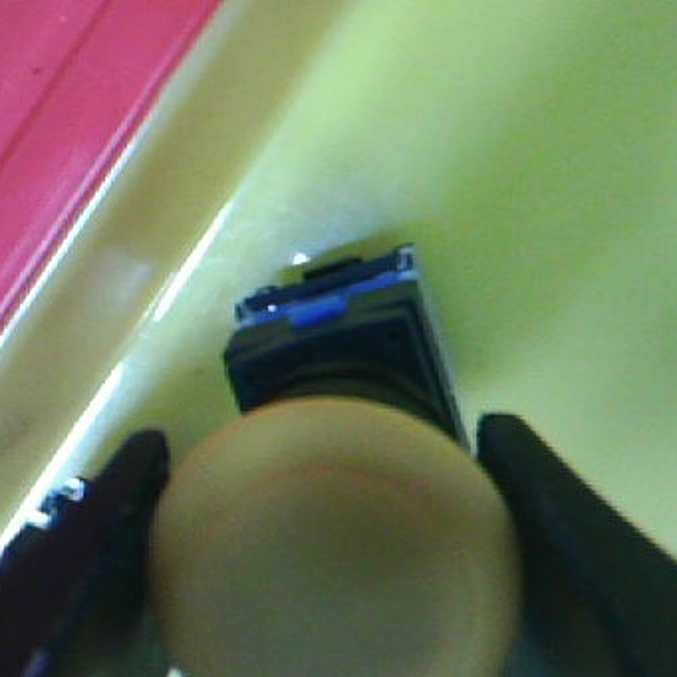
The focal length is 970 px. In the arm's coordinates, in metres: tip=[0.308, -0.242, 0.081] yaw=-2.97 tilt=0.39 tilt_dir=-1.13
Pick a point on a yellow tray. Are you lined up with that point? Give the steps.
Yellow tray: at (606, 42)
Spot straight below the gripper: (340, 501)
Error right in the image ≈ 0.042 m
Error up in the image ≈ 0.065 m
Image right, in the arm's axes = (cos(yaw), sin(yaw)) = (cos(-2.97), sin(-2.97)) = (-0.985, -0.171)
Image up, in the arm's axes = (-sin(yaw), cos(yaw)) = (0.171, -0.985)
Move = error right × image right + error up × image up = 0.042 × (-0.985, -0.171) + 0.065 × (0.171, -0.985) = (-0.030, -0.071) m
New position = tip + move = (0.308, -0.242) + (-0.030, -0.071) = (0.278, -0.313) m
Length of the move = √((-0.030)² + (-0.071)²) = 0.077 m
Lined up (within 0.02 m)? 0.077 ≥ 0.02, so no
